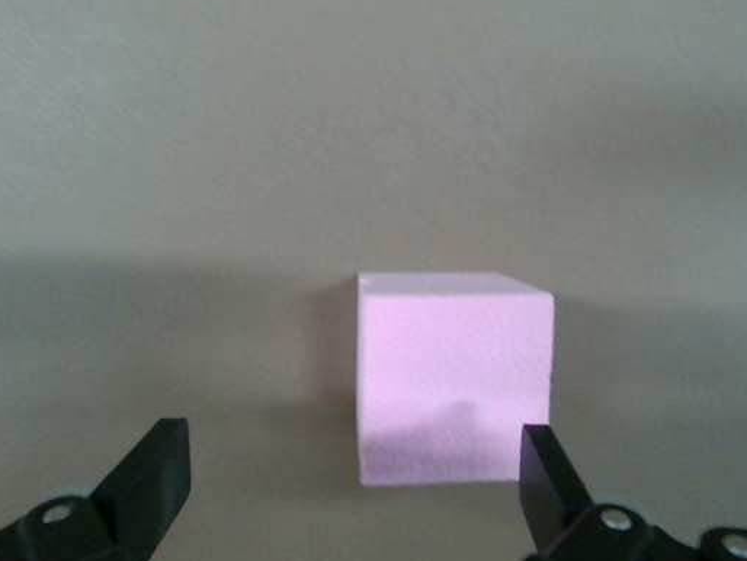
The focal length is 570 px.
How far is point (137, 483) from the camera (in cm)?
11.9
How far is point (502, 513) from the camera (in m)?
0.242
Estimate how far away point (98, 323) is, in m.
0.219
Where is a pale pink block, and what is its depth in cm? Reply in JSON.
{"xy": [452, 345], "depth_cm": 16.9}
